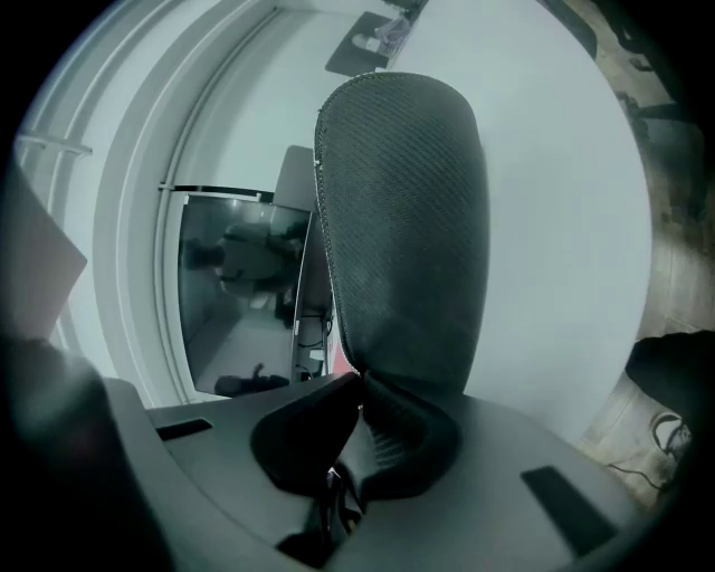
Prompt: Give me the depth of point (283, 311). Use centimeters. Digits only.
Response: 44.3

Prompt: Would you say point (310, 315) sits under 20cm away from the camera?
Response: no

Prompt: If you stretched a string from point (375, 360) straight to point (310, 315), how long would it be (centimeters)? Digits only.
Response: 50.2

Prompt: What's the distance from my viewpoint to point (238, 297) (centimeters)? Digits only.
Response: 40.3

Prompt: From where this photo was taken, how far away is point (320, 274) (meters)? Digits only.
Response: 0.565

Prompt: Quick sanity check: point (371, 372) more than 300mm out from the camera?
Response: no

